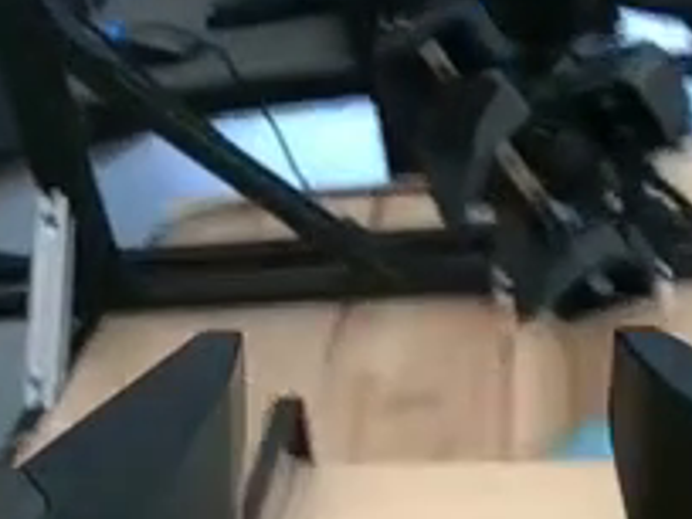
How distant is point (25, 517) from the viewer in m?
0.069

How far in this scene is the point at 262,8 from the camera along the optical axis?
1215 millimetres

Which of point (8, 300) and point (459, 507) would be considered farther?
point (8, 300)

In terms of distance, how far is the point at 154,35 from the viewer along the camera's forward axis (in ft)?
3.946

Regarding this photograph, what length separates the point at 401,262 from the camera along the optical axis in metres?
0.794

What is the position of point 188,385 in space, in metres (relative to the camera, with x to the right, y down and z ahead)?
(-0.013, 0.010, 0.092)

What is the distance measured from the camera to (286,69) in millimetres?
1110

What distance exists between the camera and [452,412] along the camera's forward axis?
676mm

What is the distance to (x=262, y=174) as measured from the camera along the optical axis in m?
0.784

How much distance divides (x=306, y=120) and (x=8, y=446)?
520 mm

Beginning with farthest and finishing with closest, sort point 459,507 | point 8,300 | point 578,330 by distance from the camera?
1. point 8,300
2. point 578,330
3. point 459,507

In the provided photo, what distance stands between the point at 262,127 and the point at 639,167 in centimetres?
61.8

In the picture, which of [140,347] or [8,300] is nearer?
[140,347]

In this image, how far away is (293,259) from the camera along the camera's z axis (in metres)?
0.853

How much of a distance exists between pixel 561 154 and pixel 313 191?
43.2 cm

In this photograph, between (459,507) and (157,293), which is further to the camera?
(157,293)

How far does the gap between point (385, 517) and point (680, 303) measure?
0.393 metres

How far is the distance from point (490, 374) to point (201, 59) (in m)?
0.581

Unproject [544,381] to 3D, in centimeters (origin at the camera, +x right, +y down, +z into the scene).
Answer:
(12.2, 7.4, 68.6)

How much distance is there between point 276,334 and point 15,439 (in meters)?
0.189

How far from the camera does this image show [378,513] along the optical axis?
410 mm

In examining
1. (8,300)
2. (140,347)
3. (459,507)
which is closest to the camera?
(459,507)

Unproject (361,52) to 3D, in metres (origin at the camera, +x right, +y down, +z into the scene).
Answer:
(0.015, -0.211, 1.108)
